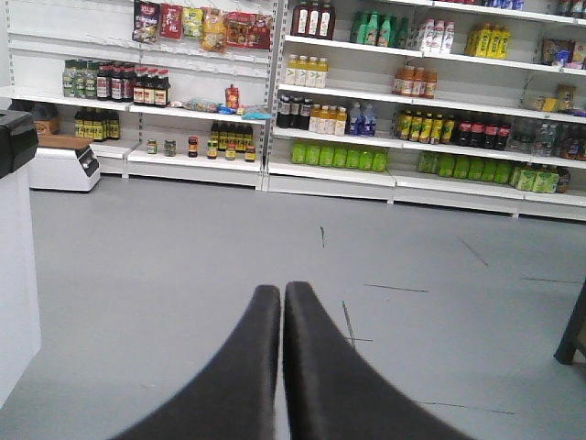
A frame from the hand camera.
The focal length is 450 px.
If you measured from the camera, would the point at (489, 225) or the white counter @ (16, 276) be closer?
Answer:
white counter @ (16, 276)
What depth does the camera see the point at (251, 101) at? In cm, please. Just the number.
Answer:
328.4
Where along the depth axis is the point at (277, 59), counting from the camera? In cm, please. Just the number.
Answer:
309.8
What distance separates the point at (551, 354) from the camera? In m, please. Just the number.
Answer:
1.718
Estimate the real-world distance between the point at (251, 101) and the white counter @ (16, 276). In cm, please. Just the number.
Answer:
260.7
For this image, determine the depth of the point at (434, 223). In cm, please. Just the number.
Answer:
287.9
